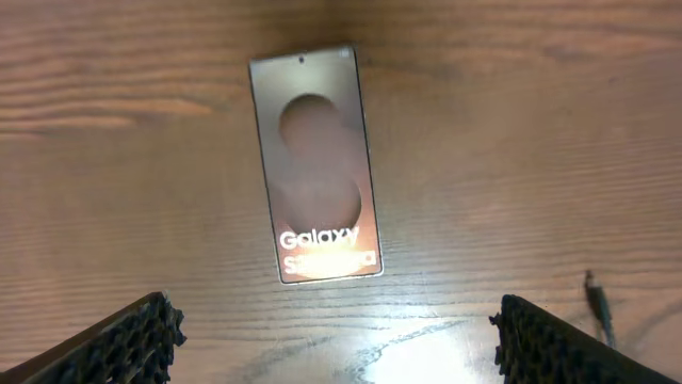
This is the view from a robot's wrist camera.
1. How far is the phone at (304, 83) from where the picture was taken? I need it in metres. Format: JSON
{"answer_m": 0.241}
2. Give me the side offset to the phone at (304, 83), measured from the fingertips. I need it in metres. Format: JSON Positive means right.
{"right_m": -0.027}
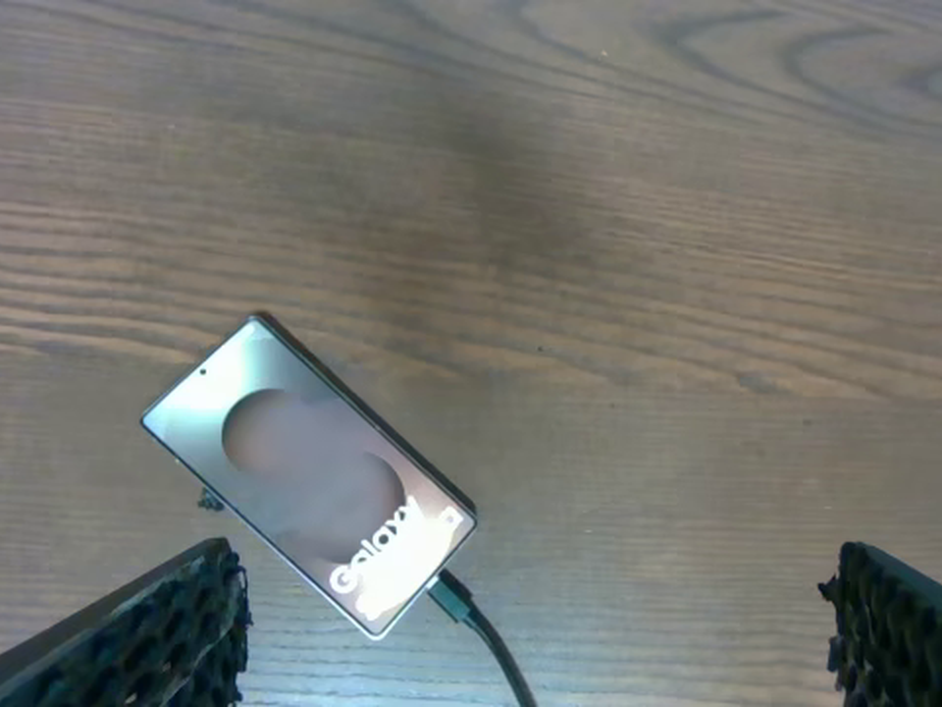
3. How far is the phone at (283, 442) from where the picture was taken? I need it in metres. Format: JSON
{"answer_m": 0.329}
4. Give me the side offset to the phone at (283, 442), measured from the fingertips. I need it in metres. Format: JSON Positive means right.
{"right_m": -0.141}
